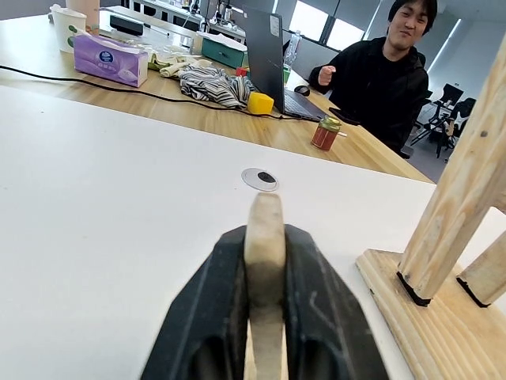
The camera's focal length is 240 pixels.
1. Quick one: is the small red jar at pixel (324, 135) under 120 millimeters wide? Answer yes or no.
yes
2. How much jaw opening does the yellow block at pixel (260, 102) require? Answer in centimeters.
That'd be about 6.9 centimeters.
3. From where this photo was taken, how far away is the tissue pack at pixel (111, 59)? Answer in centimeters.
It's about 49.3 centimeters away.
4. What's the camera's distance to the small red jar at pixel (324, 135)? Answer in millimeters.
Roughly 563 millimeters.
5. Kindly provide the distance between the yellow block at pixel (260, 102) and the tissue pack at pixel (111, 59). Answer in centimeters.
It's about 33.4 centimeters.
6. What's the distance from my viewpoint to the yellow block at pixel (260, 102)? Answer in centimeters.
61.7 centimeters, roughly.
